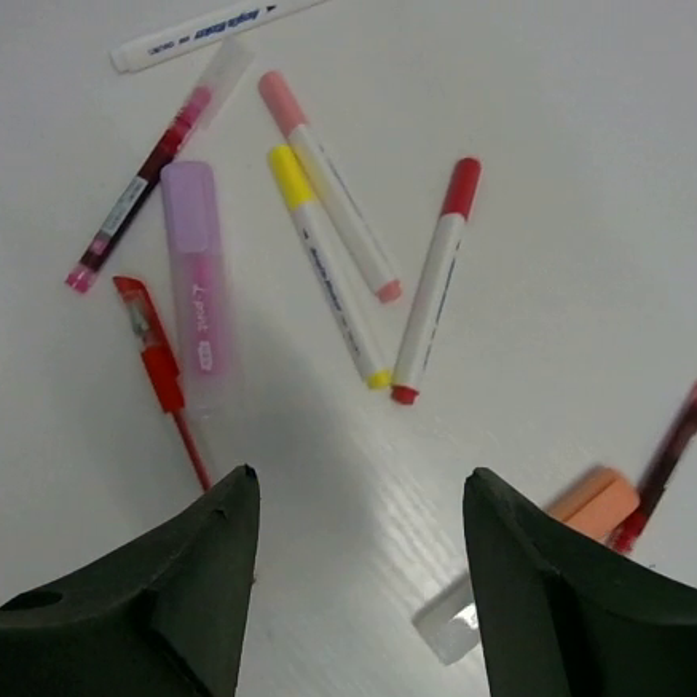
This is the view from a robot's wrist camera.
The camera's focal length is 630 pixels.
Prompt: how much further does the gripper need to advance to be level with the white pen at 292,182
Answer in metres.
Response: around 0.182 metres

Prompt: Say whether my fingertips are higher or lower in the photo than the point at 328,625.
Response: higher

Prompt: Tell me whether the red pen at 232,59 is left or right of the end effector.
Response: left

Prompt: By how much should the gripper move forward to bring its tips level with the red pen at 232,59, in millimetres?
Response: around 238 millimetres

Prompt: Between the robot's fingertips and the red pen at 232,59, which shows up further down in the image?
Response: the robot's fingertips

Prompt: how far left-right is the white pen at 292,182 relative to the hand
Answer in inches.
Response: 1.3 inches left

